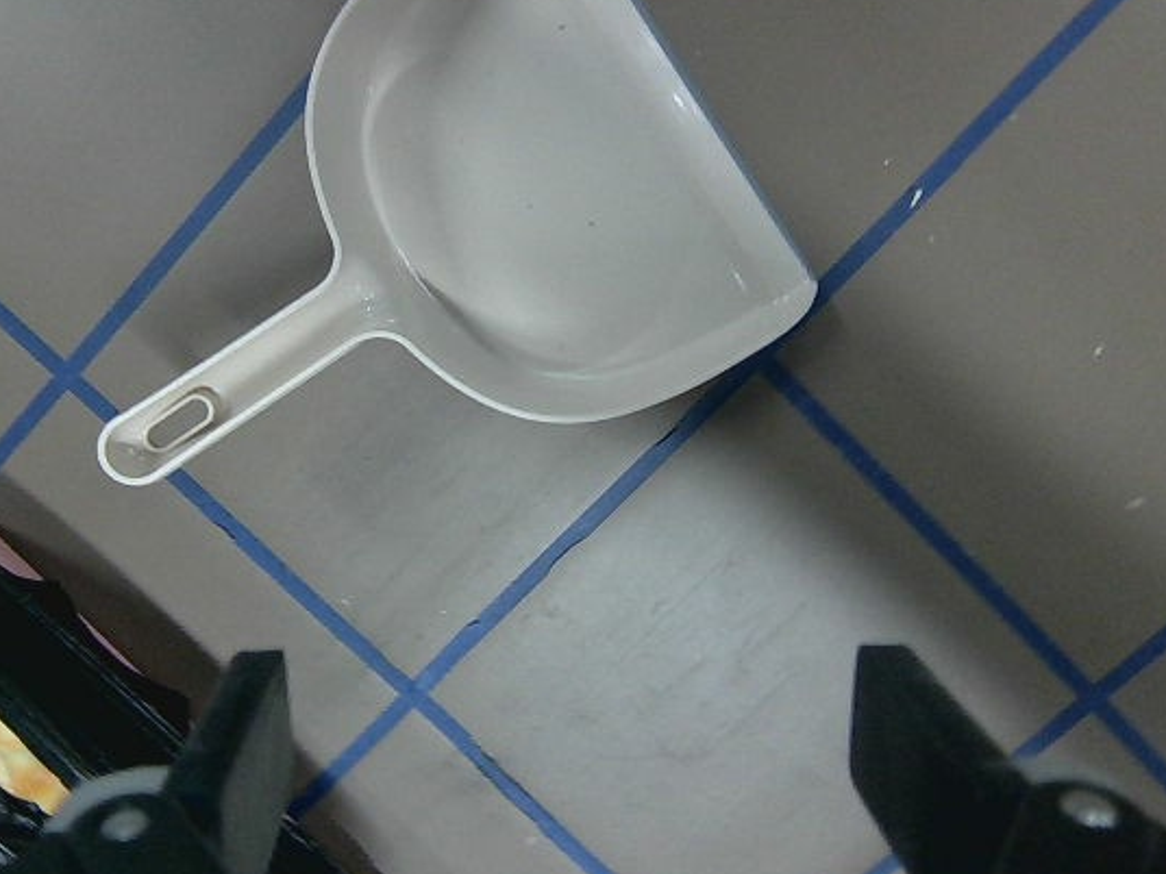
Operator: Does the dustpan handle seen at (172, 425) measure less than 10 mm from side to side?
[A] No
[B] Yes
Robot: A
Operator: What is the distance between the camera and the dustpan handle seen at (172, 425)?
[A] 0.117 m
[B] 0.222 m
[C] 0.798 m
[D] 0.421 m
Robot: D
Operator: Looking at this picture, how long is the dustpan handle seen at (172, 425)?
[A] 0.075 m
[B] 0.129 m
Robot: B
